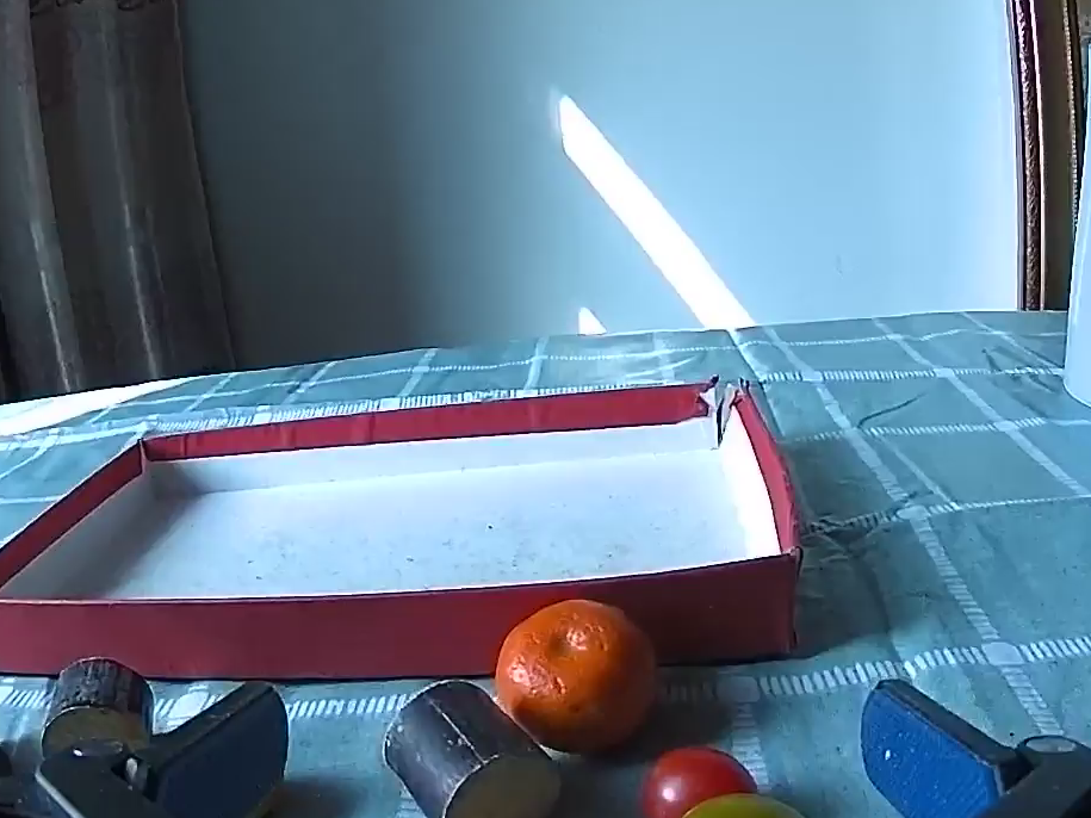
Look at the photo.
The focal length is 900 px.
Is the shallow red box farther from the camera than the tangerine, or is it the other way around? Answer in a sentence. Between the shallow red box and the tangerine, the more distant from the lens is the shallow red box.
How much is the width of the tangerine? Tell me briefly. The tangerine measures 4.4 cm across.
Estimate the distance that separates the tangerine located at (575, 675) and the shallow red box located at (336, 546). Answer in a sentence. From the tangerine located at (575, 675) to the shallow red box located at (336, 546) it is 18.2 cm.
